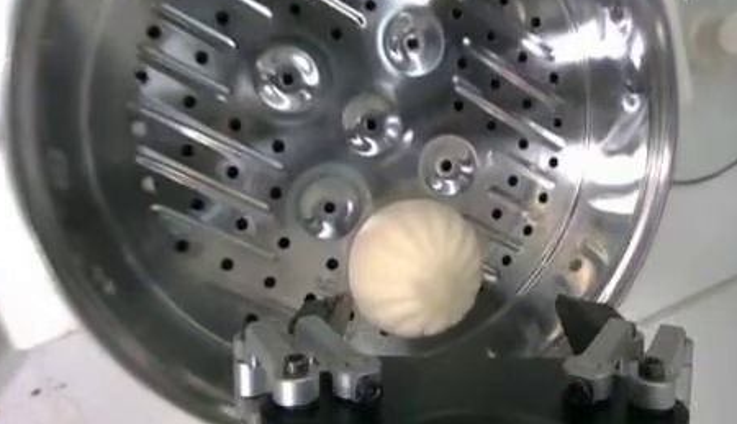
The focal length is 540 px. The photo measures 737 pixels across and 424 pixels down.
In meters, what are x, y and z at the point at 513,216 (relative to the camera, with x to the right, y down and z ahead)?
(0.091, 0.003, 0.330)

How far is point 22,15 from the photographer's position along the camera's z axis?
20.1 centimetres

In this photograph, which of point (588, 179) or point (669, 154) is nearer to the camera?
point (669, 154)

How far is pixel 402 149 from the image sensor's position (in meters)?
0.309

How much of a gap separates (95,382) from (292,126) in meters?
0.281

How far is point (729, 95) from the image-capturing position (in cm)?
52.3

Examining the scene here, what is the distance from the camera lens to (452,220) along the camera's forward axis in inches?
11.37

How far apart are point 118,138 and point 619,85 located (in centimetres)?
27.1

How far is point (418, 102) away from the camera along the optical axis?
0.306 m

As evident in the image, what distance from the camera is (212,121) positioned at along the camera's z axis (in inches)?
11.33

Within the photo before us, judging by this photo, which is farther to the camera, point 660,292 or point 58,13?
point 660,292

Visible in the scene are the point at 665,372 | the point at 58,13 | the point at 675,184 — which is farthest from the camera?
the point at 675,184

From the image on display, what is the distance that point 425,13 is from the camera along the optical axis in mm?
298

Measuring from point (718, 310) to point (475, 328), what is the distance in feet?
1.145

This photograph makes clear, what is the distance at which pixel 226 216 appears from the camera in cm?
29.8

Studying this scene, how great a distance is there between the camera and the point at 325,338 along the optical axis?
0.171 metres

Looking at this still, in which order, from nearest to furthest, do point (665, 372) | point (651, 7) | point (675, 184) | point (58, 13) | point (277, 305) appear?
point (665, 372) → point (58, 13) → point (651, 7) → point (277, 305) → point (675, 184)

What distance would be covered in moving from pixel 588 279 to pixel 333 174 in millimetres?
152

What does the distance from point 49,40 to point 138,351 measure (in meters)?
0.127

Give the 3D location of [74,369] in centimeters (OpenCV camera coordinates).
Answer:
(-21.9, 11.7, 43.6)

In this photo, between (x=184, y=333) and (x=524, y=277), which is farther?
(x=524, y=277)

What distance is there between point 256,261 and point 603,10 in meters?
0.240

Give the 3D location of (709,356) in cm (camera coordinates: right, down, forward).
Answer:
(30.4, 12.9, 45.2)
